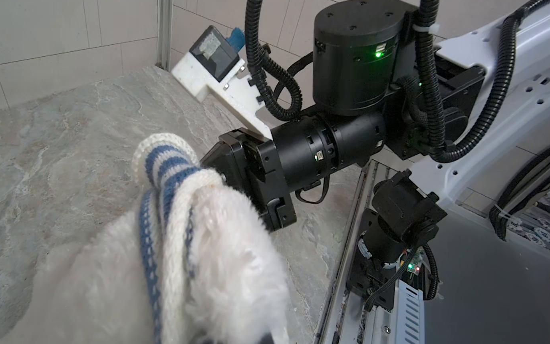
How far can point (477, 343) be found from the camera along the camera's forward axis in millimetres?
447

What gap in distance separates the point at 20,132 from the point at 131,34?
1.343 feet

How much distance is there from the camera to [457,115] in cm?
23.6

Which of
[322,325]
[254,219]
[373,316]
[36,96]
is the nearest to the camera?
[254,219]

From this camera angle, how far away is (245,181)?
21.7cm

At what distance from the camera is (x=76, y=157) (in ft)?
1.494

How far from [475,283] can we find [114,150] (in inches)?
28.37

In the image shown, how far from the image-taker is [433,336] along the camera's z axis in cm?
43.1

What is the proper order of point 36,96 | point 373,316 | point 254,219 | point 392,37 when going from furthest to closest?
point 36,96, point 373,316, point 392,37, point 254,219

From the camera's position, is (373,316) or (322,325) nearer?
(322,325)

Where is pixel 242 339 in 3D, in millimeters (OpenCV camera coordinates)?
(-9, 41, 70)

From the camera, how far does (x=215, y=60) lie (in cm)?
19.3

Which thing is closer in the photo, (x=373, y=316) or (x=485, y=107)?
(x=485, y=107)

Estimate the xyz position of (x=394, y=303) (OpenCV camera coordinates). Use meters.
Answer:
(0.180, 0.191, 0.448)

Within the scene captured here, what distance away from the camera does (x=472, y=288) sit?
0.532 meters

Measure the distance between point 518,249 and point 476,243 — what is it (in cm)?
10.6

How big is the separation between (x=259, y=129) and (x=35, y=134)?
0.522 metres

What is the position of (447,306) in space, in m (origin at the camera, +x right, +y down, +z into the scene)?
(0.276, 0.205, 0.482)

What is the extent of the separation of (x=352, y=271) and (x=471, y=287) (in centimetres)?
23.8

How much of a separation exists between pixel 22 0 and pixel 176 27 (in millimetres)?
411

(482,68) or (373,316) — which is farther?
(373,316)

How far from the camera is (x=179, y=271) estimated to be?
83 mm

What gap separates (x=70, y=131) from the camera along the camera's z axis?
496mm
